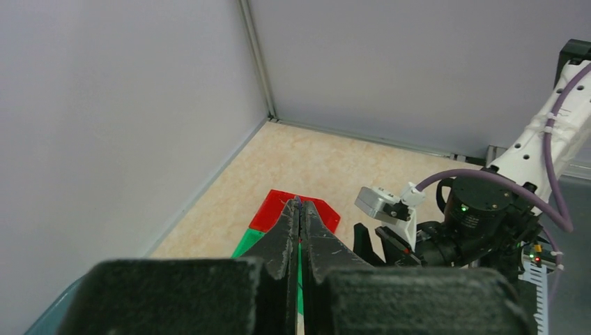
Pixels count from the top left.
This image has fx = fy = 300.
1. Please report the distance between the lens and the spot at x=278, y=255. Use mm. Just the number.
79
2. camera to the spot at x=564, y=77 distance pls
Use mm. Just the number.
386
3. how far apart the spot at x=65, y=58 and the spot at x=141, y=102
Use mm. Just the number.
167
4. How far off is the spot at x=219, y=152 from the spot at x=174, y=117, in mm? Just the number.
212
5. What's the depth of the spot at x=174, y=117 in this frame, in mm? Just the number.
776
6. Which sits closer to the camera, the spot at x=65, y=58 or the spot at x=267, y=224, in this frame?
spot at x=65, y=58
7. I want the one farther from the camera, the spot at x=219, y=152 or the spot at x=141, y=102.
spot at x=219, y=152
